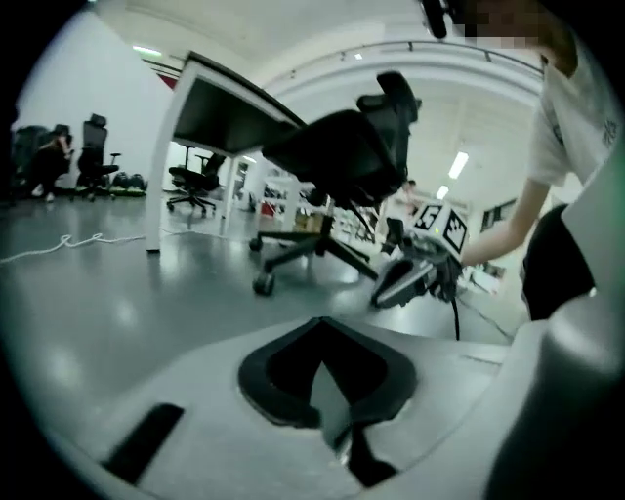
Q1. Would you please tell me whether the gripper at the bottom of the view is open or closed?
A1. I can't tell for certain from this view whether the gripper is open or closed.

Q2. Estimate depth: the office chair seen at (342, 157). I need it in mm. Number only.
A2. 420

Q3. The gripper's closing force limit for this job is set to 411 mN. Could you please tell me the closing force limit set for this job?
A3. The closing force limit is 411 mN.

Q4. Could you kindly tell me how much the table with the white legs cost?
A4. I'm afraid the photo can't show what the table cost.

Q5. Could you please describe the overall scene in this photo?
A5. This is a wide fisheye view of a bright indoor workspace with a shiny grey floor, a dark-topped table with white legs and black wheeled chairs. On the right, a person in a white T-shirt has an arm extended near a device carrying a cube with black-and-white markers. Part of a gripper is visible in the foreground.

